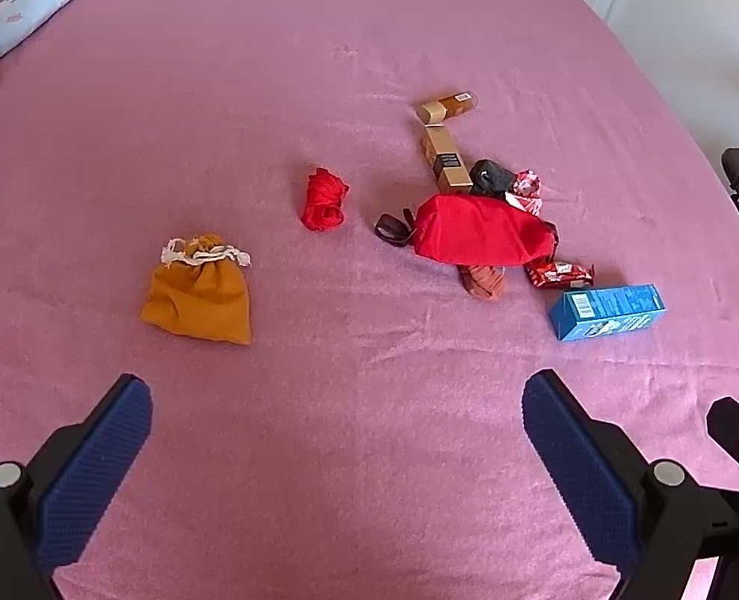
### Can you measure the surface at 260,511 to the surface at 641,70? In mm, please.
1467 mm.

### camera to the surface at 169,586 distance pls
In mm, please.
328 mm.

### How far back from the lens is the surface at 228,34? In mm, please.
772 mm.

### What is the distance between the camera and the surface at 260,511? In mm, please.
387 mm.

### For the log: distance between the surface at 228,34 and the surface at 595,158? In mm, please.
755 mm.

